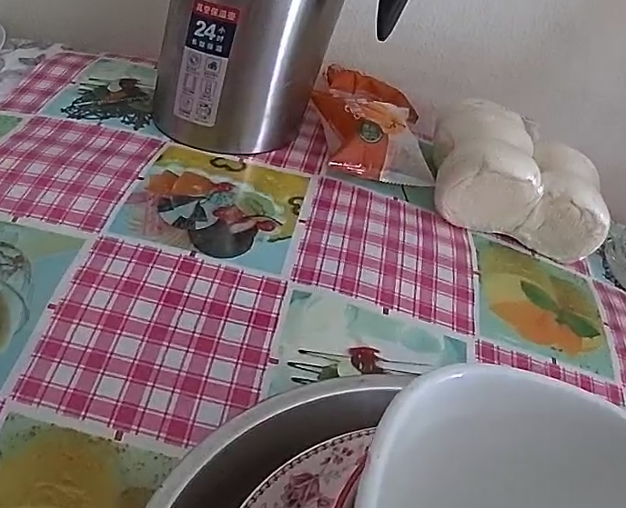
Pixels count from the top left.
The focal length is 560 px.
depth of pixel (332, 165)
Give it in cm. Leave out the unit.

42.3

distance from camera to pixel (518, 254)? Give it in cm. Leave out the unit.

43.2

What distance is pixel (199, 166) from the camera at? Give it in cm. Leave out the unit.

41.1

